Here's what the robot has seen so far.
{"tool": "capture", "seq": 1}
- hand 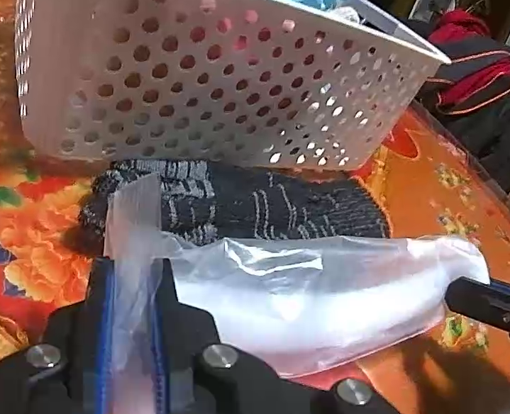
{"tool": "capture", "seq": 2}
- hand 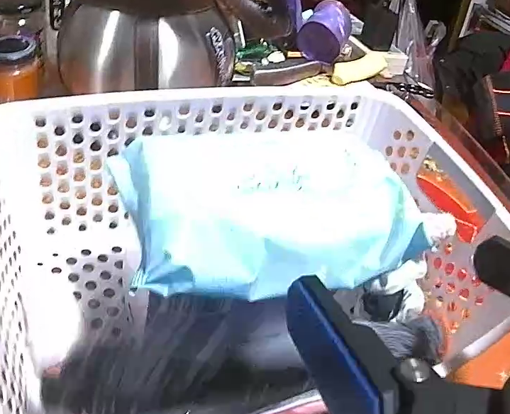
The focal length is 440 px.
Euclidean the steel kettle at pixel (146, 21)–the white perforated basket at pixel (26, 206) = 17 centimetres.
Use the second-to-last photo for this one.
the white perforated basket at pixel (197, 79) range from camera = 21 centimetres.
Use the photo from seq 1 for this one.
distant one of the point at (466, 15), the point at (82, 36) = The point at (466, 15).
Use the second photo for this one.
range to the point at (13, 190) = 24 centimetres.
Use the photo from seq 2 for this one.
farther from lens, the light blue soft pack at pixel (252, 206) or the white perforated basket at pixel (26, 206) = The white perforated basket.
